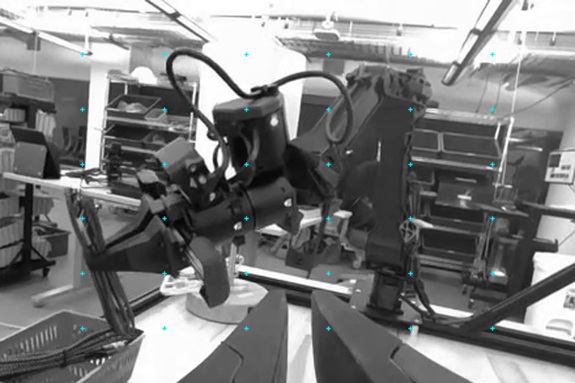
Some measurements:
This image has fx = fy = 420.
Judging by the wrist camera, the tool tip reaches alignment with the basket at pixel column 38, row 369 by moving down.
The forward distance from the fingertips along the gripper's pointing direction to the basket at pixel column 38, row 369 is 23.7 cm.
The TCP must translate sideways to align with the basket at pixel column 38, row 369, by 22.6 cm left.
